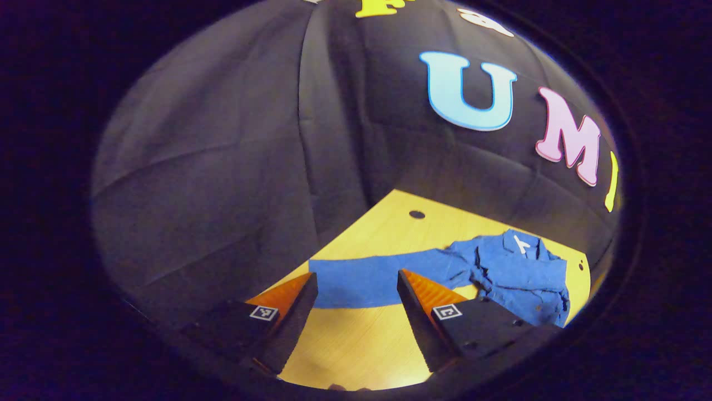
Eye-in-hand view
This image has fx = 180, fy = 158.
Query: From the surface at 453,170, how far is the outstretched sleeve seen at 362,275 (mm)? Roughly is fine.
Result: Close to 485 mm.
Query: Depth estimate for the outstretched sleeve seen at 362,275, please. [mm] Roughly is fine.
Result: It's 324 mm away.
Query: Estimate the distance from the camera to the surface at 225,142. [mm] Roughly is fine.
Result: Close to 429 mm.
